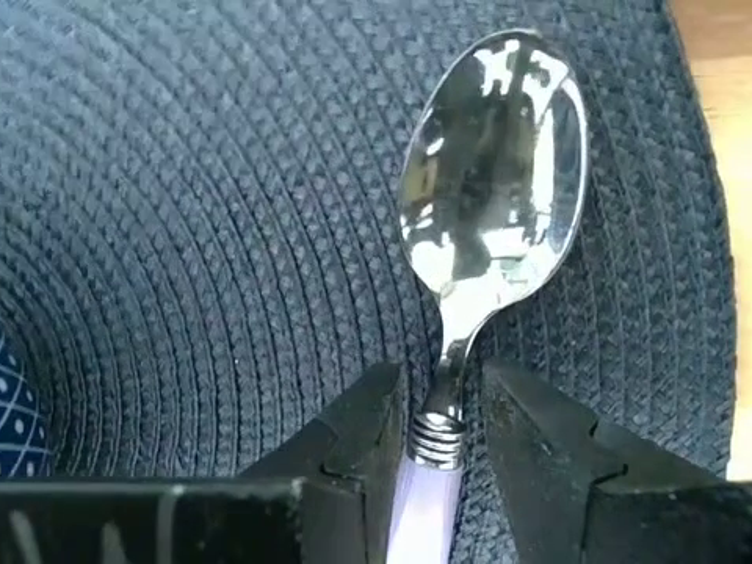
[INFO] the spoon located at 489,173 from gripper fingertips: 43 mm.
